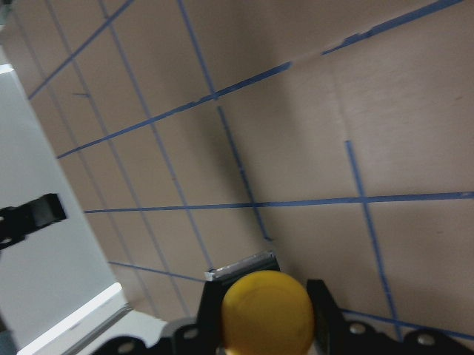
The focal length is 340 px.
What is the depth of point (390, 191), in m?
0.522
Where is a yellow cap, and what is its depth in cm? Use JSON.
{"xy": [267, 308], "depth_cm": 13.2}
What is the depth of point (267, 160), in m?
0.652
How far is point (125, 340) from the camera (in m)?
0.105
